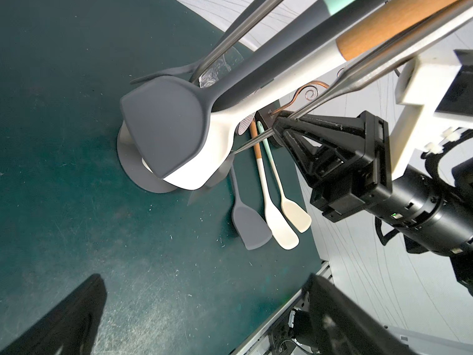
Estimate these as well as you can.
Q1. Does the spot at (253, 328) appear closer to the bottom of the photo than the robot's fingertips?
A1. yes

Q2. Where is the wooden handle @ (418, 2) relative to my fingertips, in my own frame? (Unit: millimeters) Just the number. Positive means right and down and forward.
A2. (101, -109, 59)

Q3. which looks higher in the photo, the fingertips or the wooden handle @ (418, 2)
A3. the wooden handle @ (418, 2)

